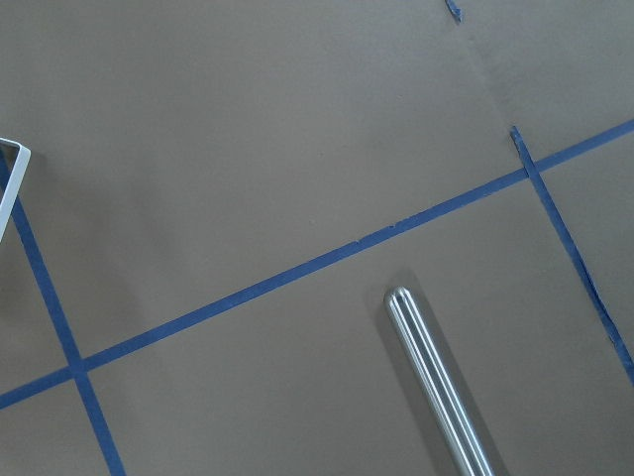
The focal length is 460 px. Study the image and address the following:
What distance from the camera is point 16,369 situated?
0.34 m

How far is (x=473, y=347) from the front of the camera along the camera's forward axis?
37.3 cm

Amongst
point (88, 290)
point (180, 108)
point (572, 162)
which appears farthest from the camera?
point (572, 162)

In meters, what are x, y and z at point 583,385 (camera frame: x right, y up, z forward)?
(0.219, -0.119, 0.377)

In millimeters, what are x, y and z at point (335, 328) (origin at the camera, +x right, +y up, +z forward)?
(14, -70, 365)

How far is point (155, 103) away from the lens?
377 mm

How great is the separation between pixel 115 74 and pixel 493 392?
40.1cm

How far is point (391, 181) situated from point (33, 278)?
291 millimetres

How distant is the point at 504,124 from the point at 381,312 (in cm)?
19.8

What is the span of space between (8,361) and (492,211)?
39.8 cm

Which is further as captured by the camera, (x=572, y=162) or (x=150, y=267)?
(x=572, y=162)

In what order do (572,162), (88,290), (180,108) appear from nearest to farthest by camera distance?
(88,290) < (180,108) < (572,162)

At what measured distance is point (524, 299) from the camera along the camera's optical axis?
38.3cm

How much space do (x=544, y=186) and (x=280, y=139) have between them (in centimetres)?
23.0

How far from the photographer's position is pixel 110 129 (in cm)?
37.0

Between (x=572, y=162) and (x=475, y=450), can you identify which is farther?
(x=572, y=162)

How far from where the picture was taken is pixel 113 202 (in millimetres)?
363

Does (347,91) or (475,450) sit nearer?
(475,450)

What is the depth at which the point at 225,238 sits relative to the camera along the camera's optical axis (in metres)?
0.37

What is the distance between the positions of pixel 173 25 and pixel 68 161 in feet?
0.47

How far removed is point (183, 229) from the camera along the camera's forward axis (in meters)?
0.36

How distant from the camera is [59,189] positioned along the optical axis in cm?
36.0

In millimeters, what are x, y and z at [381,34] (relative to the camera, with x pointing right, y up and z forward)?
(56, 181, 404)
